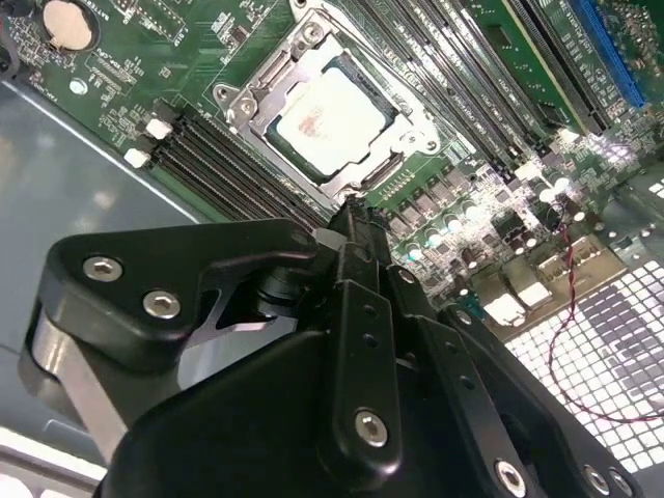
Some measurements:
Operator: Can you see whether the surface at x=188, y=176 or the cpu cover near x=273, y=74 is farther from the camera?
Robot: surface at x=188, y=176
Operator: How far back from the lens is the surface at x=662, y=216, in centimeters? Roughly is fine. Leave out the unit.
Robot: 21
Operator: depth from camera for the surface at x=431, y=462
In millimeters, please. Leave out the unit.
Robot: 69
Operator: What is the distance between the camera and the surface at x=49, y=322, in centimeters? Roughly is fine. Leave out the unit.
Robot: 7
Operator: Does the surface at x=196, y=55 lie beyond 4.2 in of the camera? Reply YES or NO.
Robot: YES
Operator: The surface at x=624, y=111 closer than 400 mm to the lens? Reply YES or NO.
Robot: YES
